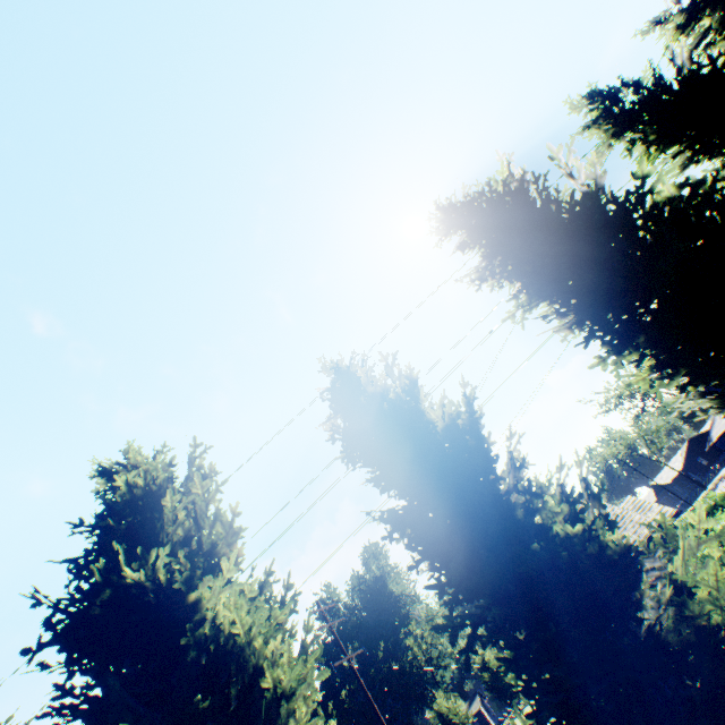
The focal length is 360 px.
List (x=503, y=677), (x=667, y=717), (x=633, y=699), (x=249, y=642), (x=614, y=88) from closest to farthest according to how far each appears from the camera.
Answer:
(x=667, y=717)
(x=633, y=699)
(x=249, y=642)
(x=614, y=88)
(x=503, y=677)

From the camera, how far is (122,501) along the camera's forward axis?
7.27 metres

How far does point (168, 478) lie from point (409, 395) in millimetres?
5672

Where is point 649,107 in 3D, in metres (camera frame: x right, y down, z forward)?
(7.22, -6.42, 9.12)

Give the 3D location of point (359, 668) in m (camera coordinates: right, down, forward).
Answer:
(-0.46, 49.40, 58.44)

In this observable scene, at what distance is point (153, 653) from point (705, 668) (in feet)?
25.3

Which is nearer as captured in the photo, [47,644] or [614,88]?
[47,644]

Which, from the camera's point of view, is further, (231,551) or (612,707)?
(231,551)

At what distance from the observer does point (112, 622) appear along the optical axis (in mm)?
5672

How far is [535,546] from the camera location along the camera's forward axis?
4059 millimetres

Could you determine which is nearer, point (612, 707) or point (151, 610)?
point (612, 707)

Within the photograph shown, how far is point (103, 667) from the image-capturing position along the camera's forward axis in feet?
18.5

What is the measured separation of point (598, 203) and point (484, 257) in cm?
239

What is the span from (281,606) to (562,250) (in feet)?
29.5

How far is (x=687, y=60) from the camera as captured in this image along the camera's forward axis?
360 inches

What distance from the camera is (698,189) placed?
19.5 ft

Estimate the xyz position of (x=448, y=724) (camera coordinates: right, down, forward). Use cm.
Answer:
(928, 3925, 3931)

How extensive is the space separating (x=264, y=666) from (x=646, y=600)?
18.6 ft

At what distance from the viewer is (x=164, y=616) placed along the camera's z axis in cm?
616

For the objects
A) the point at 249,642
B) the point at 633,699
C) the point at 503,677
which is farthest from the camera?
the point at 503,677

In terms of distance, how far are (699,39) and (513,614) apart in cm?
1828

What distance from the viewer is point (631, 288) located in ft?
22.0

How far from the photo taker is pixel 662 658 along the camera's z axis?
153 inches
